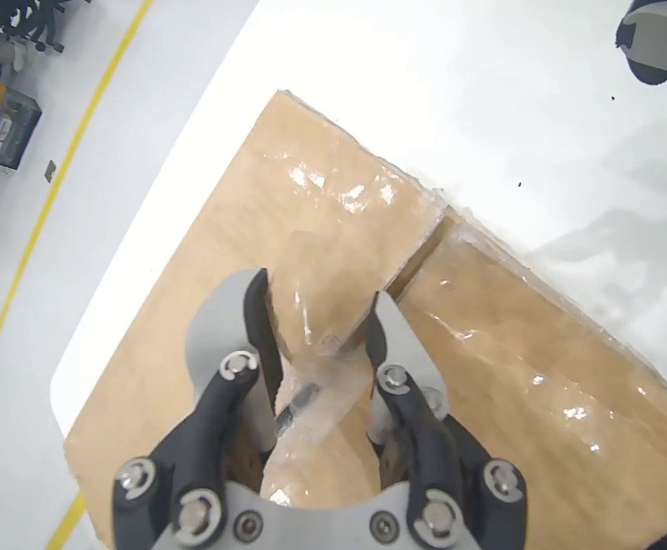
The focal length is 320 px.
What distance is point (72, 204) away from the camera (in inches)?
69.31

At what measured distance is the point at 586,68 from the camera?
10.28 inches

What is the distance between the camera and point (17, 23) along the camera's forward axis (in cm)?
200.7

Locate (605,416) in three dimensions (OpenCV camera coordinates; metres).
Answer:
(0.089, 0.046, 0.100)

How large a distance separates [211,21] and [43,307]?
5.969ft

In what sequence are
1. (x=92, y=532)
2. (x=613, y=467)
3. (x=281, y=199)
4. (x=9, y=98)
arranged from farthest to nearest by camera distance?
(x=9, y=98)
(x=92, y=532)
(x=281, y=199)
(x=613, y=467)

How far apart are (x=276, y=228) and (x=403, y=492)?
0.130m

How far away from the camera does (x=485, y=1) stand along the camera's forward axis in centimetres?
30.2

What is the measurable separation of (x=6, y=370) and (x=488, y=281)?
9.693 ft

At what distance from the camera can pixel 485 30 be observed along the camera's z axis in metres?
0.298

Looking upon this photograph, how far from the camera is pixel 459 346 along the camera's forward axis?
119 millimetres

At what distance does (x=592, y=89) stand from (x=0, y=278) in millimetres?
3164

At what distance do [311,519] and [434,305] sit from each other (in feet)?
0.290

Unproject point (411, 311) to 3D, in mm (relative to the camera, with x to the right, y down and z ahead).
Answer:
(30, 15, 126)

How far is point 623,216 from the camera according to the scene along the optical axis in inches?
9.42

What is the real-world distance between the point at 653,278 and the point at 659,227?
3.8 centimetres

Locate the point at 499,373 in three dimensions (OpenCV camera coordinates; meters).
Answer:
(0.059, 0.035, 0.112)

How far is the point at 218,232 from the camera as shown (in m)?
0.182

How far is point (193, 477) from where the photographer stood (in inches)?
2.40

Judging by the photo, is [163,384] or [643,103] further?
[643,103]

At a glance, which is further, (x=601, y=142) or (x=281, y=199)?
(x=601, y=142)

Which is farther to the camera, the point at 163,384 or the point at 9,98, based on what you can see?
the point at 9,98

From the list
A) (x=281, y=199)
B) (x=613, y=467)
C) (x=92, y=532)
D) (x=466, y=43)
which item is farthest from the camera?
(x=92, y=532)
